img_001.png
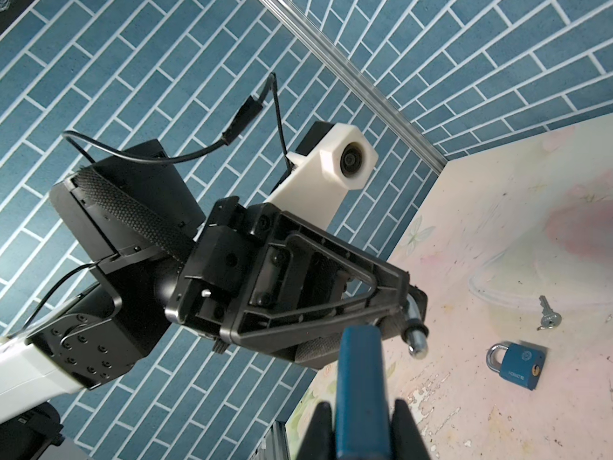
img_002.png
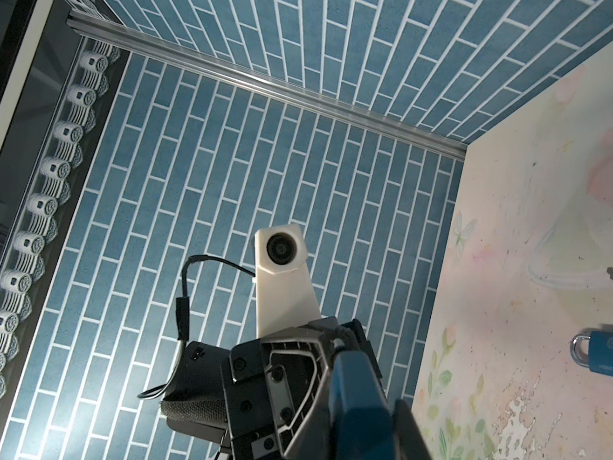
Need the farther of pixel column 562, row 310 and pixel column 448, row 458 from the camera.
Pixel column 448, row 458
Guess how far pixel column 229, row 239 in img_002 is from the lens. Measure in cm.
77.1cm
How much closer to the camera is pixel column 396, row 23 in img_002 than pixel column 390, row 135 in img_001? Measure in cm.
31.8cm
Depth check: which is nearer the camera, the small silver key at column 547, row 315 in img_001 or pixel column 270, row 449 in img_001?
The small silver key at column 547, row 315 in img_001
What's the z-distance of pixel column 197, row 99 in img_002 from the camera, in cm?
80.1cm
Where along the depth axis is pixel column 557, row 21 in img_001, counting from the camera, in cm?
36.0cm
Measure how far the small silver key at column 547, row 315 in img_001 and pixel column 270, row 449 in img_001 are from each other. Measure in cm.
62.7cm
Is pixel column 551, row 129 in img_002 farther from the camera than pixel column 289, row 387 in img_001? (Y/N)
N
